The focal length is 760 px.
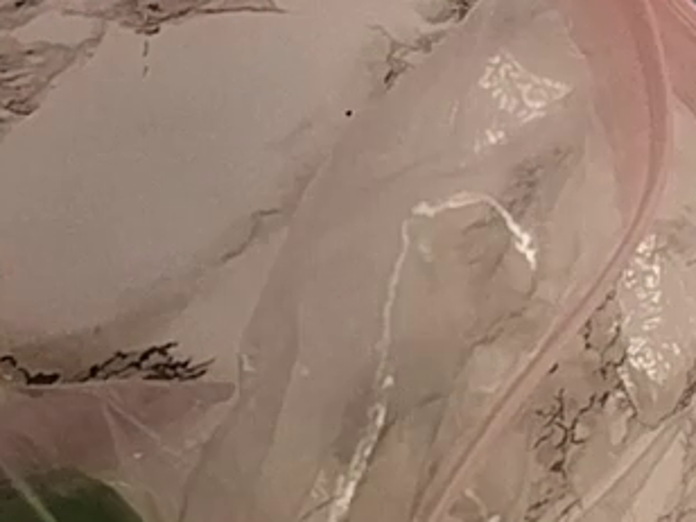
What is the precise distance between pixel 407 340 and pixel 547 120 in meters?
0.111

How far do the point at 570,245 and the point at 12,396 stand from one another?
0.584 feet

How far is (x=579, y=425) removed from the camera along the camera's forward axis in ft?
0.720

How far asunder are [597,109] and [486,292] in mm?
109

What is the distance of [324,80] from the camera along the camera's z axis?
0.754ft

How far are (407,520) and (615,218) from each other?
0.140 m

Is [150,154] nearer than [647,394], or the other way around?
[150,154]

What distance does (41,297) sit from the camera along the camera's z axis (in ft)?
0.550

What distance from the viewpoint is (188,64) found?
212 mm

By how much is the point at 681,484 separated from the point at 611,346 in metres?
0.052

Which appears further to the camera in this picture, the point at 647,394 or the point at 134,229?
the point at 647,394

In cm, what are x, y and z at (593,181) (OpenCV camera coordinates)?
(8.8, -3.0, 26.6)

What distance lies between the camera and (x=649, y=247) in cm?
26.8

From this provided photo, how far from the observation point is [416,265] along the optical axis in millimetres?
217

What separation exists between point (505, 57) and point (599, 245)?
0.078 m

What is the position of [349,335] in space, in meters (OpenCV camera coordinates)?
(0.000, 0.019, 0.198)

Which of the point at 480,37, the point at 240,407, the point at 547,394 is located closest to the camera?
the point at 240,407

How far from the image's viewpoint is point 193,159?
0.199 meters

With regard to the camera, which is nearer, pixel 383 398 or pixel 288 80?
pixel 383 398

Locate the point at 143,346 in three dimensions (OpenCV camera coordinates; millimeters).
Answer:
(-48, 19, 173)

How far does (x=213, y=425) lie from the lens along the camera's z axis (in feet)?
0.566

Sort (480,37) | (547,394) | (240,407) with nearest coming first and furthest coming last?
(240,407) → (547,394) → (480,37)

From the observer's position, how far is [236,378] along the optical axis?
7.08 inches
